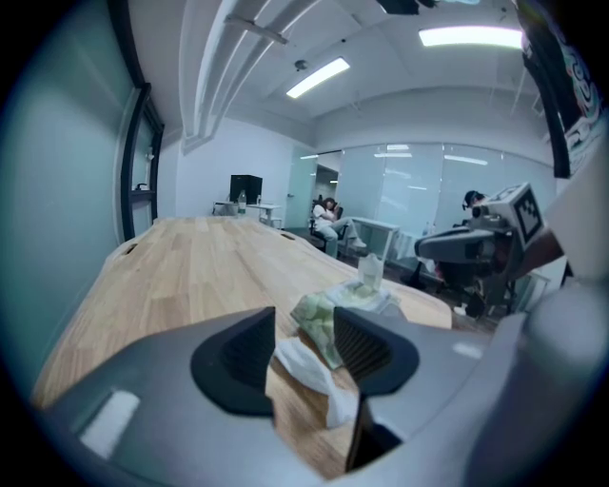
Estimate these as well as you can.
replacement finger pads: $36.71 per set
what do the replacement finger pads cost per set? They cost $36.71 per set.
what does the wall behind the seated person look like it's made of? frosted glass panels
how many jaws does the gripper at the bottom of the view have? The gripper has two jaws.
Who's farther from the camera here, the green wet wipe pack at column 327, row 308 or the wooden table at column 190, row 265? the wooden table
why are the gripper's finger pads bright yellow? They aren't yellow, the finger pads are black.
